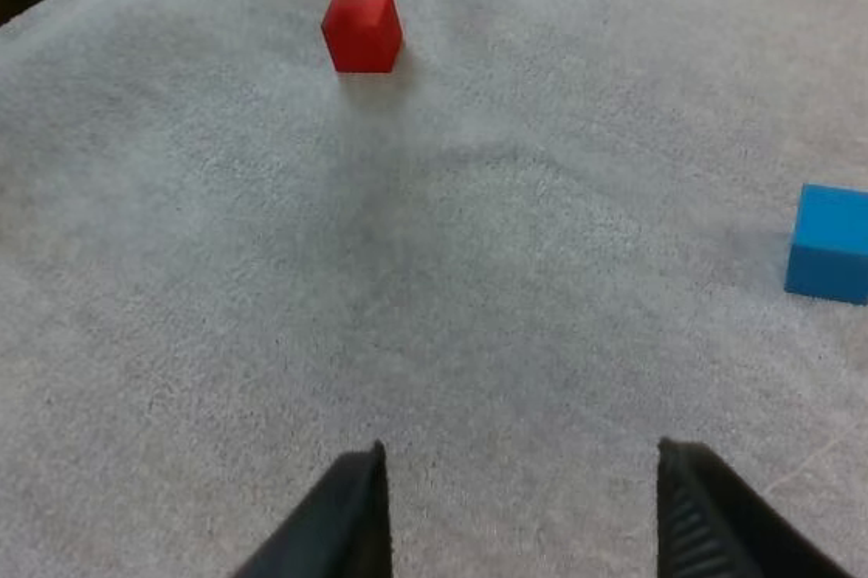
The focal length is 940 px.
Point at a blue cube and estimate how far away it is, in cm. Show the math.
Position in the image: (837, 242)
Opposite edges: (828, 298), (847, 189)
Size in pixels = √((847 − 828)² + (298 − 189)²) = 111 px
True size ≈ 5.4 cm
Depth = focal length × true size ÷ size in pixels = 940 × 5.4 ÷ 111 = 45.7 cm
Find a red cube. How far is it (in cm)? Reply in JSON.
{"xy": [363, 28], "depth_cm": 60.0}
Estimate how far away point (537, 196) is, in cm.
54.3
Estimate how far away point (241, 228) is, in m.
0.564
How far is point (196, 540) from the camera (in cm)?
44.3
